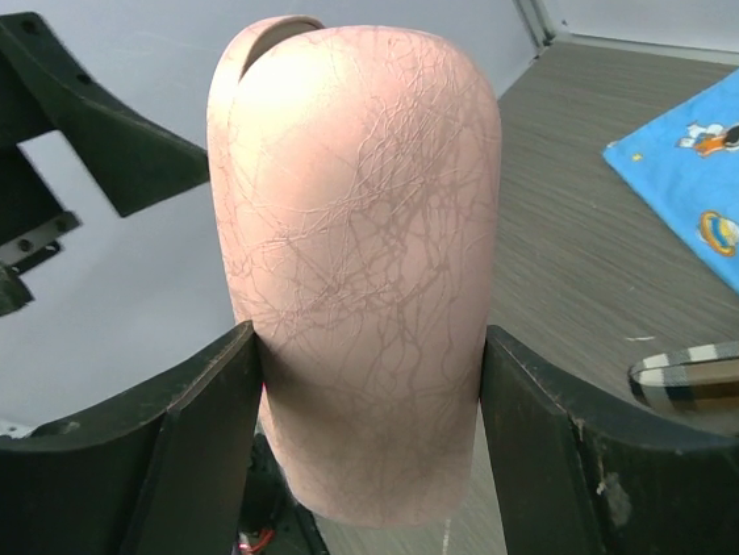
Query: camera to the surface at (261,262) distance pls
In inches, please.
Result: 4.8 inches
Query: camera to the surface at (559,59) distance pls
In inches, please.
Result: 30.1 inches
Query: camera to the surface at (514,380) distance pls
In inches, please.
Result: 4.3 inches
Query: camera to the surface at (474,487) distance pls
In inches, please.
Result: 19.4 inches
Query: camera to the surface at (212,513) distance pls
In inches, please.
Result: 4.0 inches
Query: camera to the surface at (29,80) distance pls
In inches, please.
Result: 9.2 inches
